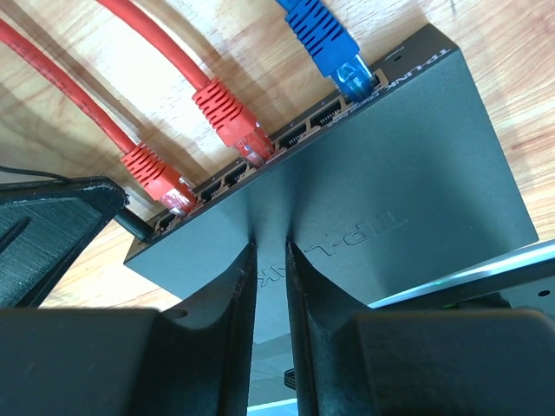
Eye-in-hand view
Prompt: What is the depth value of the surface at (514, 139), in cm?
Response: 14 cm.

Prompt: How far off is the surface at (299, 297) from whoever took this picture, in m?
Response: 0.09 m.

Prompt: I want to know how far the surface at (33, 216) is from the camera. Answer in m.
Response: 0.12 m.

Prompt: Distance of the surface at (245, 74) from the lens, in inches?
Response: 5 in.

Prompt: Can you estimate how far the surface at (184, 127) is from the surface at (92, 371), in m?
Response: 0.12 m.

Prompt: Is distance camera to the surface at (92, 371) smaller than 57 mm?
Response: Yes.

